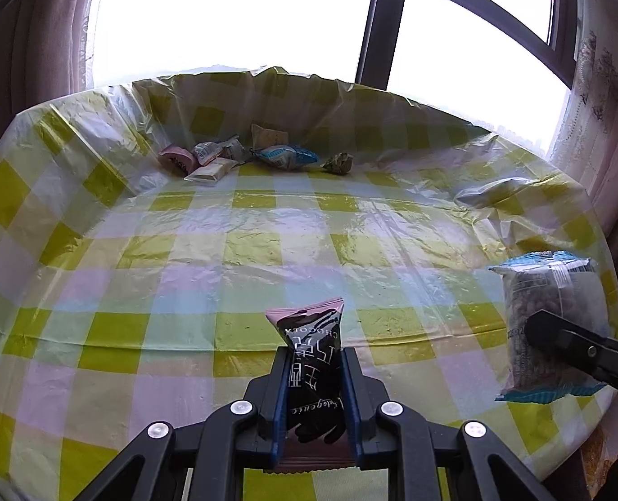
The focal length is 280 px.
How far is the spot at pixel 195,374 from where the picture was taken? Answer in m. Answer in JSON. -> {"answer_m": 0.16}
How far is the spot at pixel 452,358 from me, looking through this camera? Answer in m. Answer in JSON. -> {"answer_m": 0.19}
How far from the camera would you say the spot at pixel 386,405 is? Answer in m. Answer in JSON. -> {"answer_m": 0.07}
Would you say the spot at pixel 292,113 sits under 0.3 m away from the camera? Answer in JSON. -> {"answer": false}
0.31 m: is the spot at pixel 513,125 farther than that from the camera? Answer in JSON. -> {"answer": true}
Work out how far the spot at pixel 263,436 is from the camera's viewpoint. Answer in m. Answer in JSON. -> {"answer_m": 0.07}
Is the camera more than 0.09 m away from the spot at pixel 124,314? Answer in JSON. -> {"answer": true}
